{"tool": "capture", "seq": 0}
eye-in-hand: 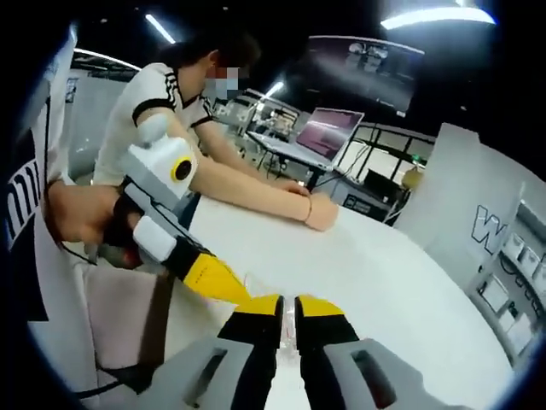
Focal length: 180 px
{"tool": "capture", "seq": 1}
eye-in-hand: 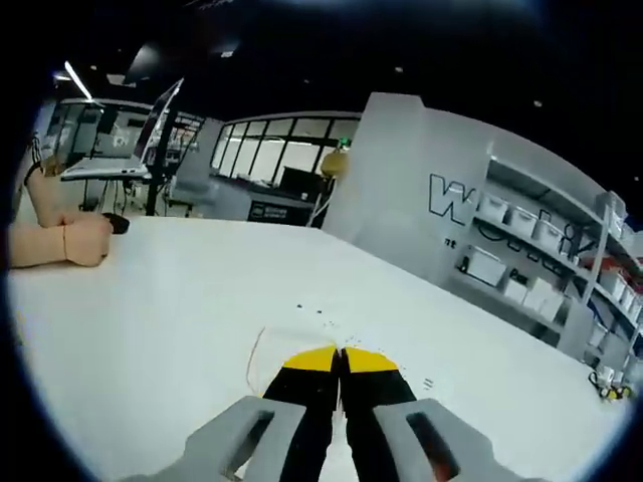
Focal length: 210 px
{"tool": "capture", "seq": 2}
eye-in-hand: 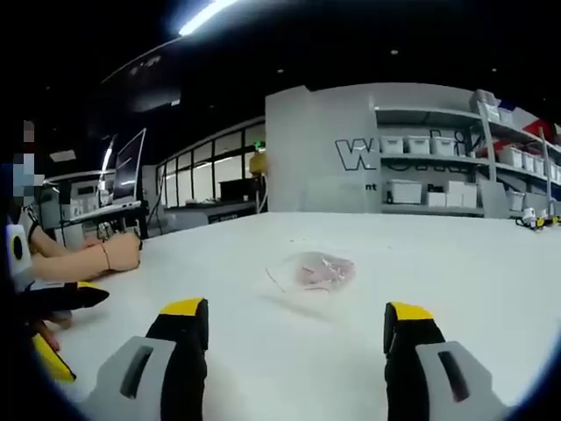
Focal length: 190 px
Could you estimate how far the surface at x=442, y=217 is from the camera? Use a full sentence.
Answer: The camera depth at the surface at x=442, y=217 is 71 centimetres.
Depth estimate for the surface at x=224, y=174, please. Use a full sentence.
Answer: Seen from the camera, the surface at x=224, y=174 lies at a depth of 403 centimetres.
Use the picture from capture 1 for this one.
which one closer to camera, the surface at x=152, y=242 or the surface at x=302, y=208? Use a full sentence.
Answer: Comparing how far the surface at x=152, y=242 and the surface at x=302, y=208 are from the camera, the nearer is the surface at x=152, y=242.
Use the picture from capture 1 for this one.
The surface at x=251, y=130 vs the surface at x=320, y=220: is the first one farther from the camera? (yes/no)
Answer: yes
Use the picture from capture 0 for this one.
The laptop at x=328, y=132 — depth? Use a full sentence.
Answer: The distance between the lens and the laptop at x=328, y=132 is 65 centimetres.
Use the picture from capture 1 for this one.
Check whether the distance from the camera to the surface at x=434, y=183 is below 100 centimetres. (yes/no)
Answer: no
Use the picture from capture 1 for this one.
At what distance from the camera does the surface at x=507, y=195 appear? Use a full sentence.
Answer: Looking through the camera, the surface at x=507, y=195 is about 175 centimetres away.
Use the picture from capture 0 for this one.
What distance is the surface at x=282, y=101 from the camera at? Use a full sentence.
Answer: The distance between the camera and the surface at x=282, y=101 comes out to 440 centimetres.
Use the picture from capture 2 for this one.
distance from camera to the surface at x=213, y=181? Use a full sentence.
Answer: The surface at x=213, y=181 has a depth from the camera of 418 centimetres.
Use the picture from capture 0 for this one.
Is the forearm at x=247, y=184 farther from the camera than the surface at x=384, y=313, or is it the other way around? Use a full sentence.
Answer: Depth comparison of the forearm at x=247, y=184 and the surface at x=384, y=313: the farther is the forearm at x=247, y=184.
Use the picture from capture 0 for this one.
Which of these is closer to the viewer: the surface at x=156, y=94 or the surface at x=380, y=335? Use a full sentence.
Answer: Between the surface at x=156, y=94 and the surface at x=380, y=335, the one closer to the camera is the surface at x=380, y=335.
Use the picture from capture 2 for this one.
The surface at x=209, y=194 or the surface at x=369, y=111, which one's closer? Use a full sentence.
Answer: Measured from the camera, the closer of the surface at x=369, y=111 and the surface at x=209, y=194 is the surface at x=369, y=111.
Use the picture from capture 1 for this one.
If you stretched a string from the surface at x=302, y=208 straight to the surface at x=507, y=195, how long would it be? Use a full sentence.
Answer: Taking depth into account, the surface at x=302, y=208 and the surface at x=507, y=195 are 246 centimetres apart.
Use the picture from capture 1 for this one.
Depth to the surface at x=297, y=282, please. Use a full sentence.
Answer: The surface at x=297, y=282 appears at a camera distance of 42 centimetres.
